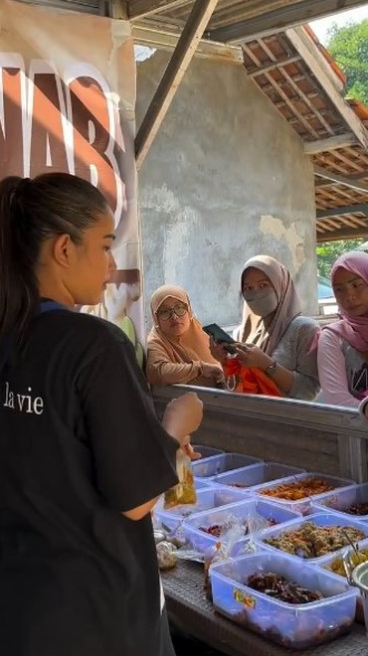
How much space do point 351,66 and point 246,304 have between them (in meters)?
40.8

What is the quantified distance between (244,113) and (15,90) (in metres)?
5.54

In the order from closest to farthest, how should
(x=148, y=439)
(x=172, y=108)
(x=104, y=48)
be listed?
(x=148, y=439) < (x=104, y=48) < (x=172, y=108)

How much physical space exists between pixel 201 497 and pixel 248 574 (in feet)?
2.11

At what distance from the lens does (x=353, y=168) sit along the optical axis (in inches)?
389

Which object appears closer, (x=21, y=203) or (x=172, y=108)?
(x=21, y=203)

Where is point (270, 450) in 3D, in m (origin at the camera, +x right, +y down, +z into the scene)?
(0.32, 0.46, 2.94)

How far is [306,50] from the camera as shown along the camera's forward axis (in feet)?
24.6

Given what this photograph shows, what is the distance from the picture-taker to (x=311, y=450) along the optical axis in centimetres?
275

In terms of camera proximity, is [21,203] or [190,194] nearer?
[21,203]

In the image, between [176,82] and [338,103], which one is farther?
[338,103]

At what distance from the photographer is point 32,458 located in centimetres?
129

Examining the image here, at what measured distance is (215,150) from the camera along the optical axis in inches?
316

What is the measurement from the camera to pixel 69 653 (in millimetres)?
1288

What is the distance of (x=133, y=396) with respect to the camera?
1.26m

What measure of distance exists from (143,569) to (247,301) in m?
2.29

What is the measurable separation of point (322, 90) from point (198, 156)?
5.04 feet

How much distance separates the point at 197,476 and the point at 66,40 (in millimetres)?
1927

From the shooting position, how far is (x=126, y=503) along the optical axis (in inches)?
49.6

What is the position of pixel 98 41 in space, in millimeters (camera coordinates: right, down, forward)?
(-381, -1286, 3443)

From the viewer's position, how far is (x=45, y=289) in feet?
4.47

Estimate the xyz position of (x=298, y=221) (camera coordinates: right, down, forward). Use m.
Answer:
(1.35, -1.26, 9.07)

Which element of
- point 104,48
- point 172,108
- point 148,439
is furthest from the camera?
point 172,108
